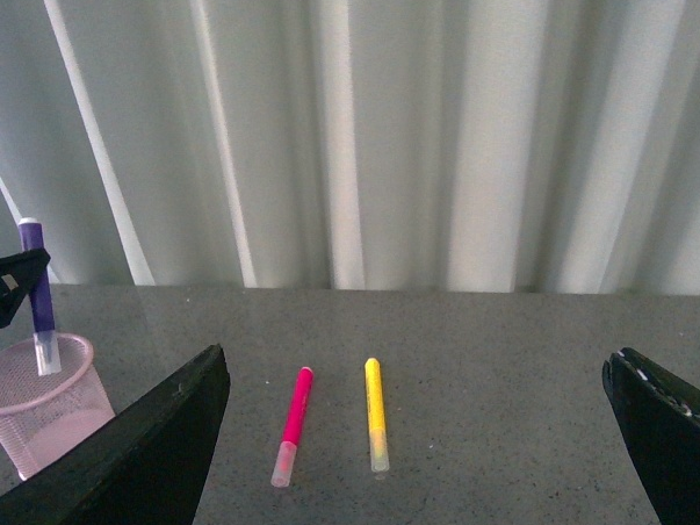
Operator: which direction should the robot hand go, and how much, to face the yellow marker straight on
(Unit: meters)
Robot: left 0.006 m / down 0.283 m
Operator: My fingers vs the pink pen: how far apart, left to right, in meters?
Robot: left 0.082 m
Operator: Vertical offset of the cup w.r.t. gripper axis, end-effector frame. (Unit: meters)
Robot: down 0.199 m
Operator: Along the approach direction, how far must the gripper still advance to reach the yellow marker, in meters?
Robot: 0.247 m
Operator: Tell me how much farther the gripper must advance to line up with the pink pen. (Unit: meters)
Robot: 0.212 m
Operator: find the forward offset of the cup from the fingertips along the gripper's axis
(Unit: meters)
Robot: 0.159 m
